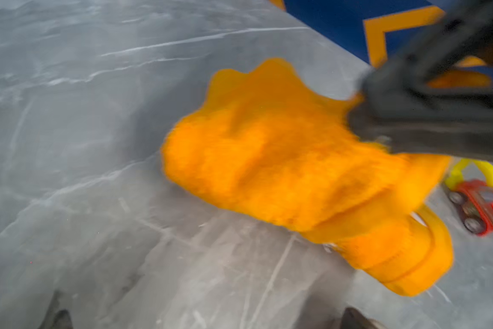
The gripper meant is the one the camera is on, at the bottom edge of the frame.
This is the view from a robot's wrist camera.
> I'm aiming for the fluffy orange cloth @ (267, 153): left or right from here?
Right.
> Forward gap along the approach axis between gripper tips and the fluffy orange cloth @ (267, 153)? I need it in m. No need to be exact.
0.08 meters.
